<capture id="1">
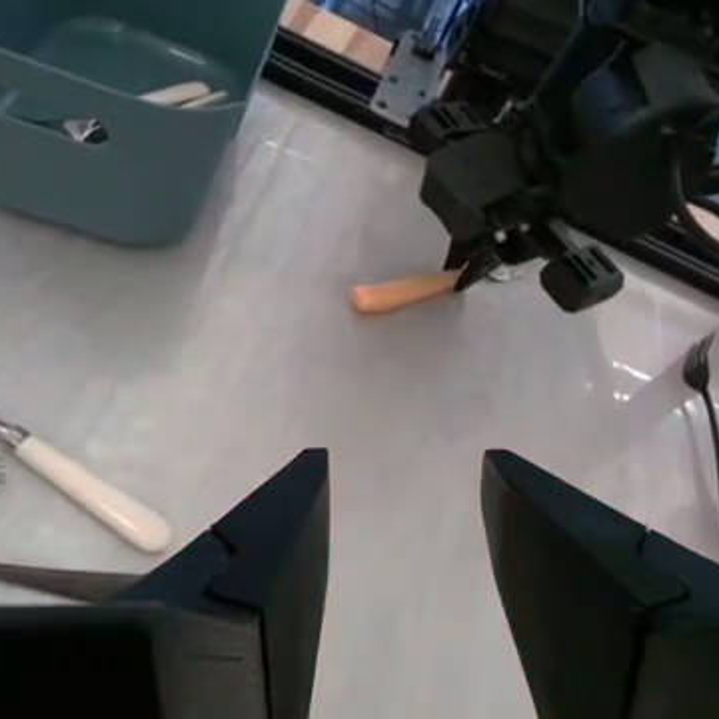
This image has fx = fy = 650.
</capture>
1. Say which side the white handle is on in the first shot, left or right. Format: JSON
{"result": "left"}
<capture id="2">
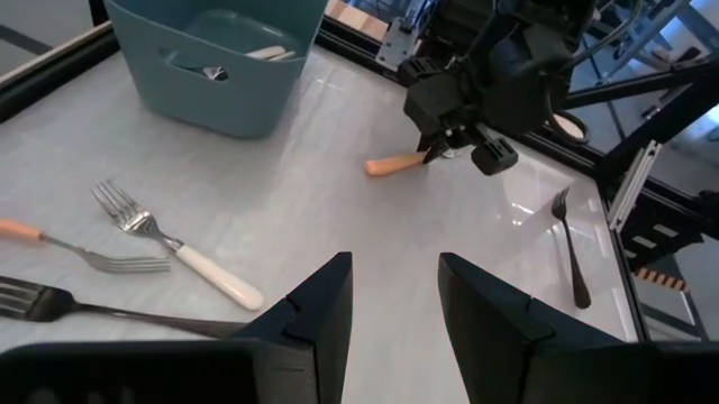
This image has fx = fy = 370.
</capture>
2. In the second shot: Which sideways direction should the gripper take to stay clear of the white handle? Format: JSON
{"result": "right"}
